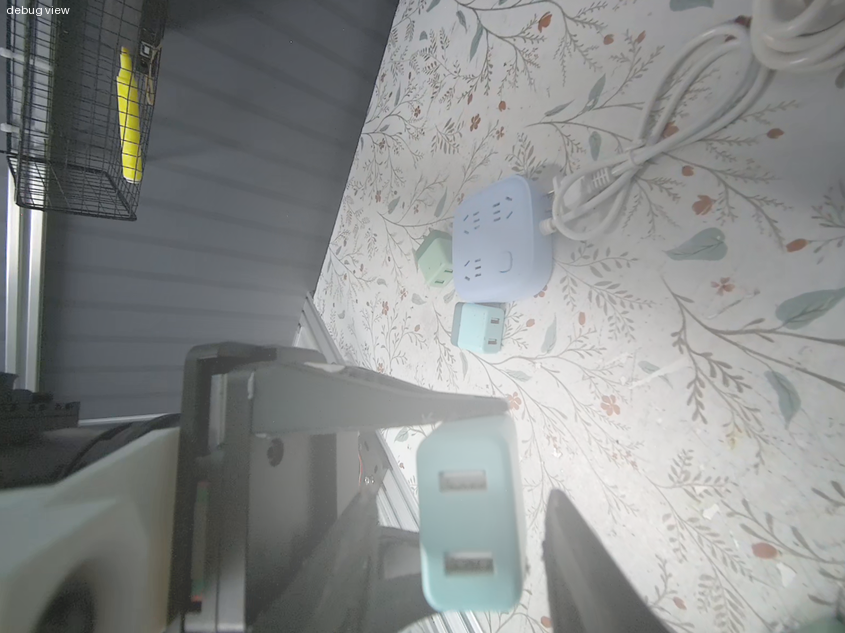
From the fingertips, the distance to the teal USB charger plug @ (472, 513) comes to 5 millimetres.
